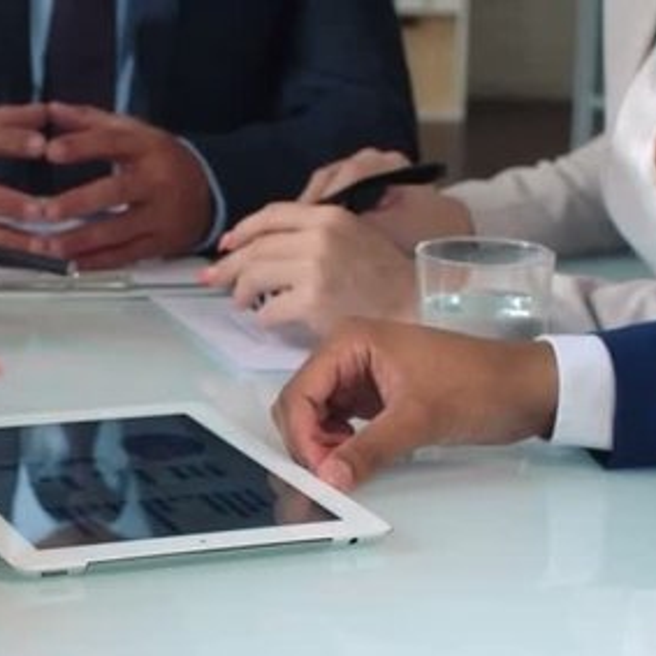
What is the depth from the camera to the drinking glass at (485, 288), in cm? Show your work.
Edges: (417, 287), (551, 287)
Physical span parallel to the image plane ≈ 9.6 cm
Span in the image = 551 − 417 = 134 px
Focal length ≈ 2150 px
Distance = focal length × physical span ÷ span in the image = 2150 × 9.6 ÷ 134 = 154.0 cm
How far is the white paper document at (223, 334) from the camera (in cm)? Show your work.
Edges: (169, 296), (290, 372)
Physical span parallel to the image plane ≈ 11.0 cm
Span in the image = √((290 − 169)² + (372 − 296)²) = 143 px
Distance = focal length × physical span ÷ span in the image = 2150 × 11.0 ÷ 143 = 165.4 cm
